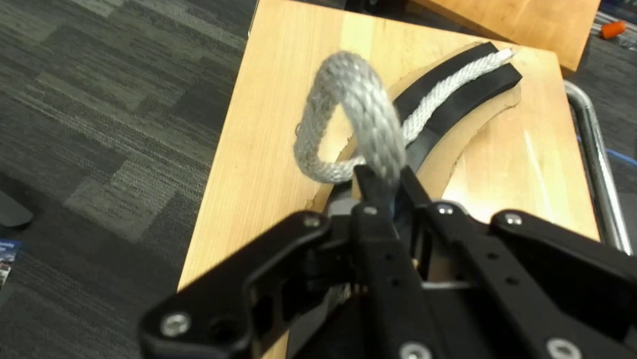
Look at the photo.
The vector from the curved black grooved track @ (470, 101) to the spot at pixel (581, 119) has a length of twenty-six centimetres.
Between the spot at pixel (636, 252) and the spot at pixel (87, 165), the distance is one hundred forty-six centimetres.
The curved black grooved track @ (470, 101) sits forty-four centimetres from the camera.
